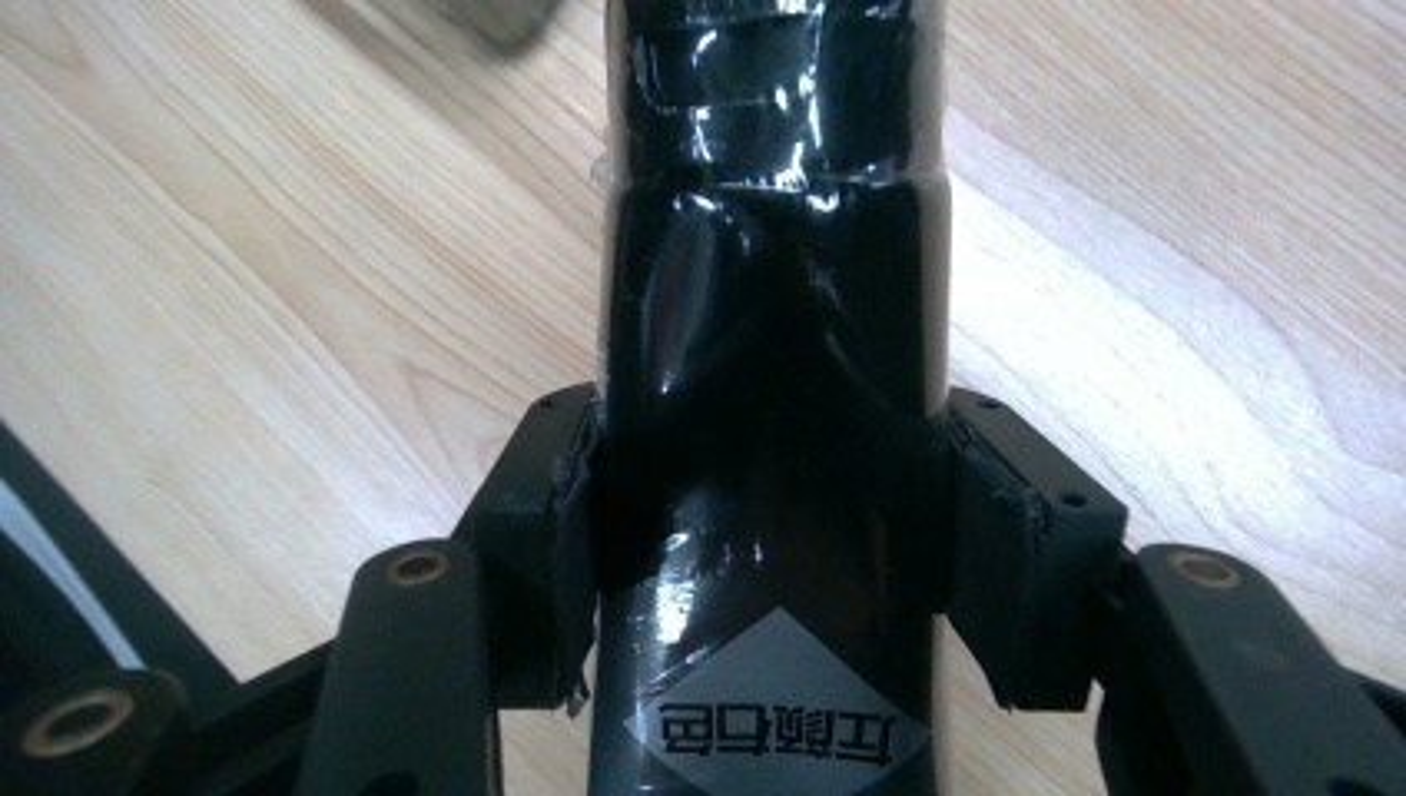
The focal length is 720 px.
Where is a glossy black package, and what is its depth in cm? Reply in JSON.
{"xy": [774, 346], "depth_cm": 7.5}
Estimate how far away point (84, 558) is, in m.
0.211
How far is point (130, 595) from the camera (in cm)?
20.7
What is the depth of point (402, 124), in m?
0.190
